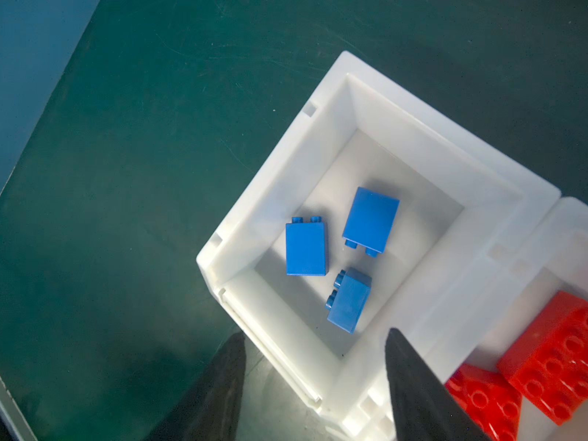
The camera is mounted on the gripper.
From the viewpoint of this photo, pixel x=369, y=43 is 20 cm away.
The image puts pixel x=50, y=22 at a depth of 30 cm.
Between pixel x=119, y=352 and pixel x=554, y=158, the one closer to the camera is pixel x=554, y=158.
Comparing pixel x=121, y=204 and pixel x=305, y=390, the smaller distance from the camera belongs to pixel x=305, y=390.
The depth of pixel x=401, y=247 is 19 cm.
Pixel x=554, y=158 and pixel x=121, y=204 are 39 cm apart.
